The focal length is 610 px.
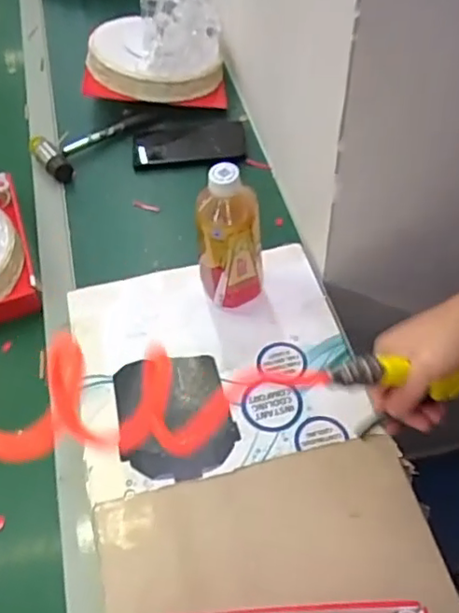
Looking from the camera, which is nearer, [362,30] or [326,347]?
[362,30]

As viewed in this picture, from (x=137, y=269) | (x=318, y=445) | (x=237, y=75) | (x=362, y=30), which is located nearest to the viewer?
(x=362, y=30)

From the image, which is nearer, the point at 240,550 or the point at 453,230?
the point at 240,550

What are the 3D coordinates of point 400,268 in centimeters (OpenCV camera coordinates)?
(21.1, -4.6, 77.2)

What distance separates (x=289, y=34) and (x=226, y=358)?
1.164ft

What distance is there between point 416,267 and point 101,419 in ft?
1.391

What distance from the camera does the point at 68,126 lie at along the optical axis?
3.213ft

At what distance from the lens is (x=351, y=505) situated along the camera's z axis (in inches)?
23.11

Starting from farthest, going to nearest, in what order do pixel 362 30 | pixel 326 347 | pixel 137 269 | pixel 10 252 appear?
pixel 137 269, pixel 10 252, pixel 326 347, pixel 362 30

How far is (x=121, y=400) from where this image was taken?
0.681m

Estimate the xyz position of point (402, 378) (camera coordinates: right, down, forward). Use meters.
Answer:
(0.142, 0.060, 0.511)

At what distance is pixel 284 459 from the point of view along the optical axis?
2.002 ft

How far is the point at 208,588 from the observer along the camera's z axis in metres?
0.548

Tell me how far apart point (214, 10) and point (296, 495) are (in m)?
0.749

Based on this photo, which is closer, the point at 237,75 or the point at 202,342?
the point at 202,342

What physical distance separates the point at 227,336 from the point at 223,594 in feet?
0.926

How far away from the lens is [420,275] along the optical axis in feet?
2.582

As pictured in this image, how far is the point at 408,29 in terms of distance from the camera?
567 millimetres

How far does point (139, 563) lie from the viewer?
0.557m

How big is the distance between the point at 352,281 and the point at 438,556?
1.130ft

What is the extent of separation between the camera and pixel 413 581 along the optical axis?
0.547 metres

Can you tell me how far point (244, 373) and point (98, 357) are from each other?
16.9 cm

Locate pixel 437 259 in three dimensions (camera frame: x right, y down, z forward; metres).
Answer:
(0.255, -0.056, 0.773)
